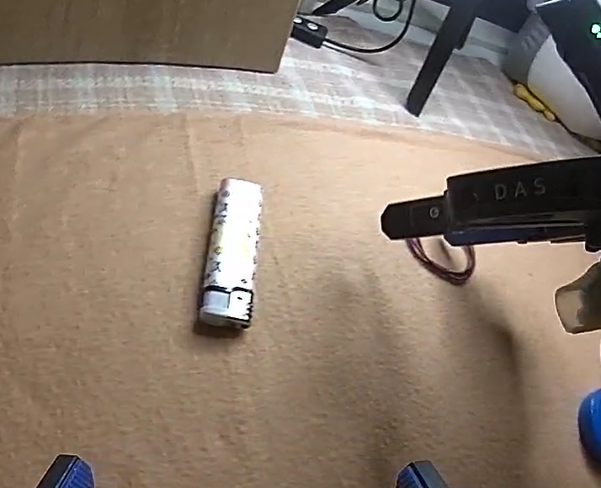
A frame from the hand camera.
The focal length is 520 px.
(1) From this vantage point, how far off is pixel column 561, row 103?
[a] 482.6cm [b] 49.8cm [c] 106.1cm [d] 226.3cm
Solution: b
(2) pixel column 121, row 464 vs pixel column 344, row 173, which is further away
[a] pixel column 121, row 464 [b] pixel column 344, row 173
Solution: b
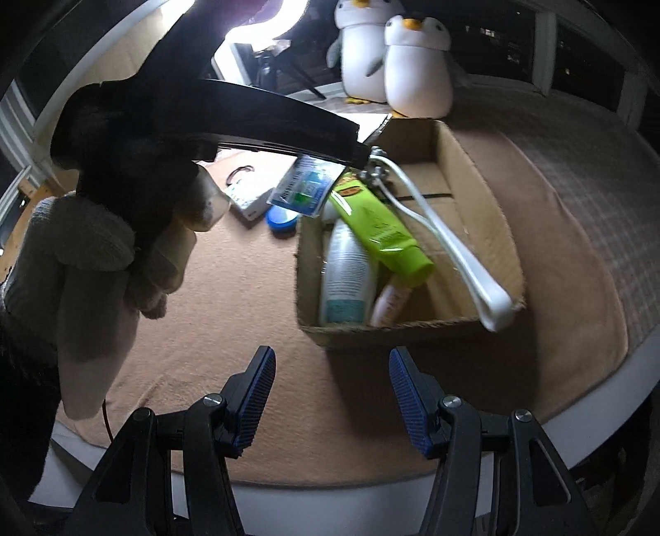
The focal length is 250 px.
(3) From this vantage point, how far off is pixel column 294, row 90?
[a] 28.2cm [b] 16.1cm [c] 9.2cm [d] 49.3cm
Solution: d
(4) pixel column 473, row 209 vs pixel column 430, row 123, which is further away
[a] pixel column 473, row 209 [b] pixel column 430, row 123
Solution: b
